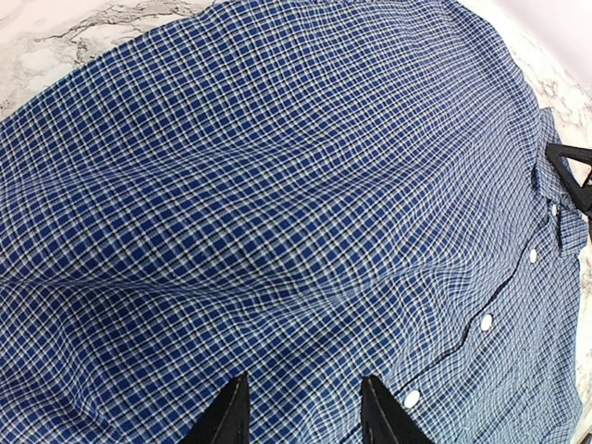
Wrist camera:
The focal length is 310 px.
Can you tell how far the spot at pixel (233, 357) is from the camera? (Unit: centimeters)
~12.4cm
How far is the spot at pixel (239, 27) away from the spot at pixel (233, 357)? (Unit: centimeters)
~16.5cm
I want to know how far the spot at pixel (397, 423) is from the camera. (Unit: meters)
~0.063m
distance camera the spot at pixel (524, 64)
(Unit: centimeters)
~29.2cm
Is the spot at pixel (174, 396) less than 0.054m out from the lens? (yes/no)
no
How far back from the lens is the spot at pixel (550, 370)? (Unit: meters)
~0.237m
